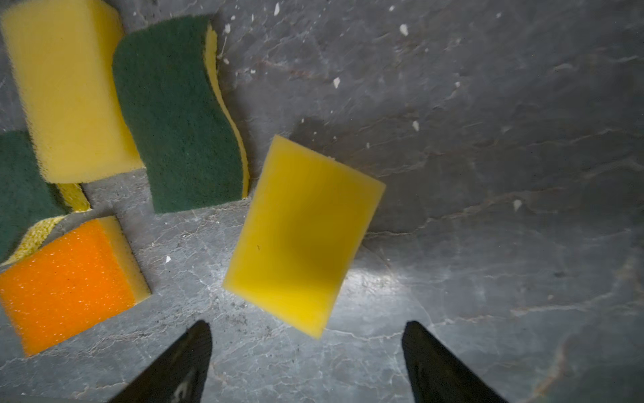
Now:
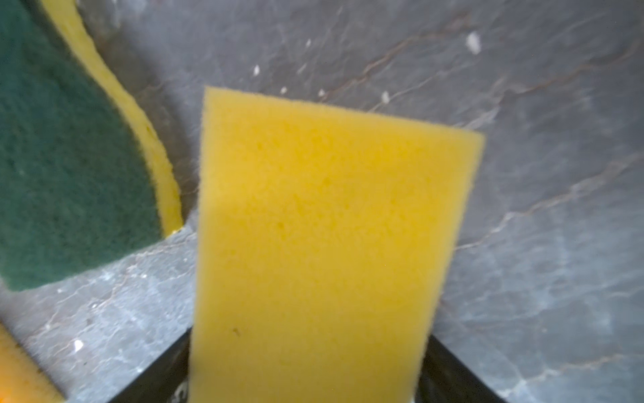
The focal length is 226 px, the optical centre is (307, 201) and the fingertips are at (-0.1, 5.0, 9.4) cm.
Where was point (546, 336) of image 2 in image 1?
[447, 297]
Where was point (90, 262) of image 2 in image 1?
[206, 202]
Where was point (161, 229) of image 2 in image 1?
[242, 193]
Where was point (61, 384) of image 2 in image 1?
[151, 282]
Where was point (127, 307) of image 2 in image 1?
[203, 239]
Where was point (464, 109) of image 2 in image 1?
[409, 158]
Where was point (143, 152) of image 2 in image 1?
[240, 153]
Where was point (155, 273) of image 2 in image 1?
[225, 222]
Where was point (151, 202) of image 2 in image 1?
[240, 178]
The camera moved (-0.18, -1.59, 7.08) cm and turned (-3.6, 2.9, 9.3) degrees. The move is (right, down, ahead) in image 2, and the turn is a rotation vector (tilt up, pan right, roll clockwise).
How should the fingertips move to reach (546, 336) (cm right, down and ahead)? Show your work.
Same point in image 1: (447, 297)
Lens distortion: small
With the camera's turn undone = (447, 297) rotated by (3.6, -2.9, -9.3) degrees = (441, 257)
Shift in x = 441 - 546 = -105 px
Pixels from centre = 441 - 307 = 134 px
Depth = (focal length * move right - pixels from centre * move ahead) / shift = (226 * (-0.18) - 134 * 7.08) / (-105) = (-40.68 - 948.72) / (-105) = -989.4 / (-105) = 9.4 cm
Right of the camera: about 10.0 cm
Down from the camera: about 5.3 cm
From the fingertips = (right, down, depth) - fingertips = (10.0, 5.3, 9.4) - (-0.1, 5.0, 9.4) = (10.1, 0.3, 0.0) cm
Is that point where the fingertips would close? no
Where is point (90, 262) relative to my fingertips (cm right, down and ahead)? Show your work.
Same point in image 1: (206, 202)
Lens distortion: small
With the camera's turn undone = (206, 202) rotated by (3.6, -2.9, -9.3) degrees = (192, 205)
Shift in x = 192 - 90 = 102 px
Pixels from centre = 192 - 307 = -115 px
Depth = (focal length * move right - pixels from centre * move ahead) / shift = (226 * (-0.18) - (-115) * 7.08) / 102 = (-40.68 - (-814.2)) / 102 = 773.52 / 102 = 7.6 cm
Right of the camera = (x - centre x) * depth / focal length = (90 - 307) * 7.6 / 226 = -7.3 cm
Down from the camera = (y - centre y) * depth / focal length = (262 - 201) * 7.6 / 226 = 2.1 cm
From the fingertips = (right, down, depth) - fingertips = (-7.3, 2.1, 7.6) - (-0.1, 5.0, 9.4) = (-7.2, -2.9, -1.8) cm
Is that point where the fingertips would close? no
